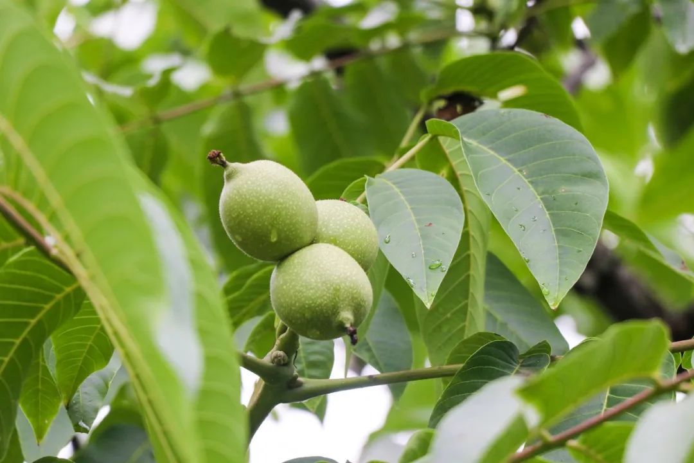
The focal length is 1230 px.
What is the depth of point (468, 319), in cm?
59.5
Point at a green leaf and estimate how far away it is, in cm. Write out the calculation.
Pixel: (465, 262)
Endpoints: (440, 364), (459, 143)
Size in pixels = √((459 - 440)² + (364 - 143)²) = 222 px
Real size ≈ 10.7 cm
Depth = focal length · real size / size in pixels = 1230 · 10.7 / 222 = 59.3 cm
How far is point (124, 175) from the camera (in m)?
0.371
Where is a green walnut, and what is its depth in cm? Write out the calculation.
Pixel: (266, 208)
Endpoints: (211, 152), (302, 246)
Size in pixels = √((302 - 211)² + (246 - 152)²) = 131 px
Real size ≈ 5.4 cm
Depth = focal length · real size / size in pixels = 1230 · 5.4 / 131 = 50.7 cm
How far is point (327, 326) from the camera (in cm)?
48.9
